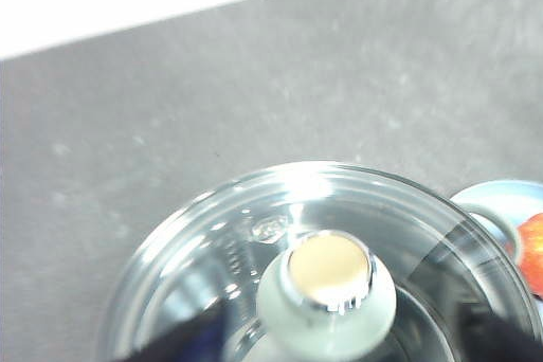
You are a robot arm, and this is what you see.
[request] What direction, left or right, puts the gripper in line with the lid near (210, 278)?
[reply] left
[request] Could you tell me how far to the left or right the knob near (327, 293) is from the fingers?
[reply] left by 0.7cm
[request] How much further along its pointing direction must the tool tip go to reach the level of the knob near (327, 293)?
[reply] ~7.1cm
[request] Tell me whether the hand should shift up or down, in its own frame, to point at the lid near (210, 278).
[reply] down
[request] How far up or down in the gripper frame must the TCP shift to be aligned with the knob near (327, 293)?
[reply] down by 3.5cm
